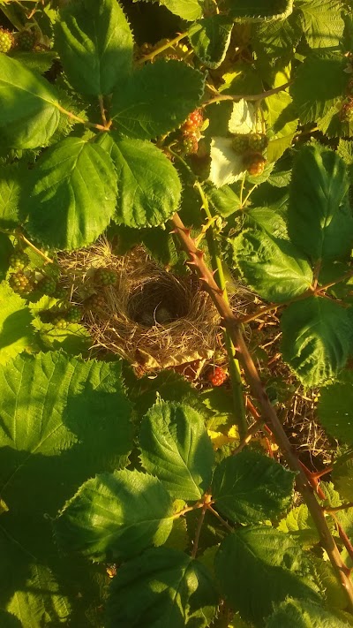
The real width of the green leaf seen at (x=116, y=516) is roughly 5.1 cm.
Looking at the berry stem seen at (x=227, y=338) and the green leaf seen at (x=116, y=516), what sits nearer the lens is the green leaf.
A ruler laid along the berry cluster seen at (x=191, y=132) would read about 3.3 cm.
